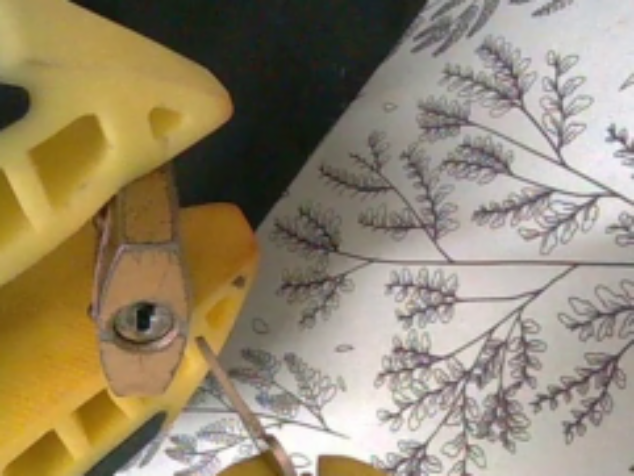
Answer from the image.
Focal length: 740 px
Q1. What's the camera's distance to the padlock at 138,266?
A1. about 9.1 cm

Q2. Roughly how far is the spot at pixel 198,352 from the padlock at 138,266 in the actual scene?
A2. about 4.3 cm

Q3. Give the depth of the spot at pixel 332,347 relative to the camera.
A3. about 17.1 cm

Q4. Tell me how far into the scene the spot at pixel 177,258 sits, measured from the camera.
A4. about 9.2 cm

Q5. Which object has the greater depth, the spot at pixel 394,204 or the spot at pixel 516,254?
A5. the spot at pixel 394,204

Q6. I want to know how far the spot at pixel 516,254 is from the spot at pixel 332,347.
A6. about 4.9 cm

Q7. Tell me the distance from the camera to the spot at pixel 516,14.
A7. about 16.6 cm

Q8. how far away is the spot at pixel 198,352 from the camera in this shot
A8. about 13.0 cm

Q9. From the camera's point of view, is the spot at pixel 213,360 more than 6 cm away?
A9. yes

